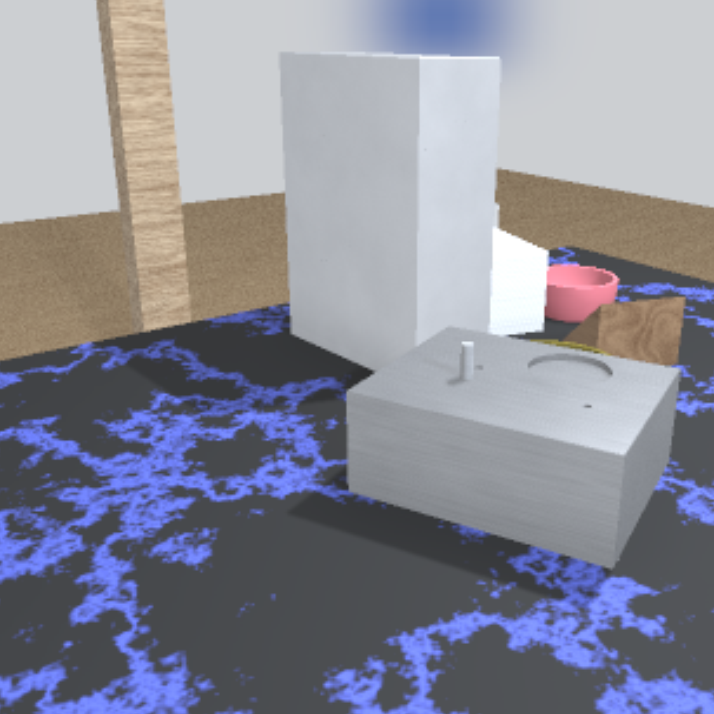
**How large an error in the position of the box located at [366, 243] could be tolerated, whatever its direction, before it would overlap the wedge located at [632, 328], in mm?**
74 millimetres

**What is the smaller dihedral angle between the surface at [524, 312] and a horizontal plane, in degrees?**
90 degrees

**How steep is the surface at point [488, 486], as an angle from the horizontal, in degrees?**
90 degrees

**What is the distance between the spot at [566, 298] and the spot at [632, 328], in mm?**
119 millimetres

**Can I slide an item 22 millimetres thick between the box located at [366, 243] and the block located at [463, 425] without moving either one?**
yes

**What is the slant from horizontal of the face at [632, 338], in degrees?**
90 degrees

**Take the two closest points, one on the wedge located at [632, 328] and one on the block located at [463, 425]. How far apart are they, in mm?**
119 millimetres

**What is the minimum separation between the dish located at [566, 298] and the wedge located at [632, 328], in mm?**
47 millimetres

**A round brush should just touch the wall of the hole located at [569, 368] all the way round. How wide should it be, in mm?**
50 millimetres

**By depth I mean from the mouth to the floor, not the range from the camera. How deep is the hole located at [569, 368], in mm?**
4 millimetres

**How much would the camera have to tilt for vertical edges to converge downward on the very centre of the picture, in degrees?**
69 degrees

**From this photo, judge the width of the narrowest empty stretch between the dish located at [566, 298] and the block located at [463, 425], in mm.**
225 millimetres

